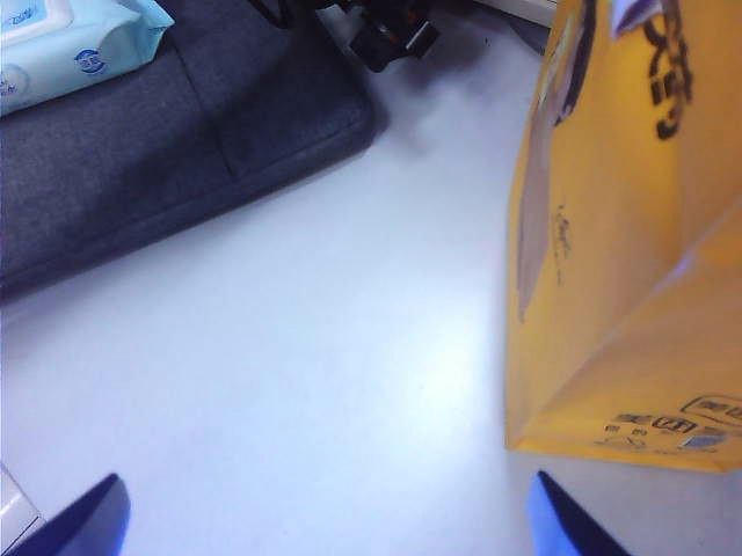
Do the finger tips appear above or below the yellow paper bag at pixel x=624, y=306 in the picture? Below.
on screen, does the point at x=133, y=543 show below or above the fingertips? Below.
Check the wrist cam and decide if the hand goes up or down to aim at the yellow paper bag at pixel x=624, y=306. Up.
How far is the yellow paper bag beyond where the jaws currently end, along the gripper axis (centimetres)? 1.6 cm.
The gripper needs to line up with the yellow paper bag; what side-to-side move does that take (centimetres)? Right 5.2 cm.
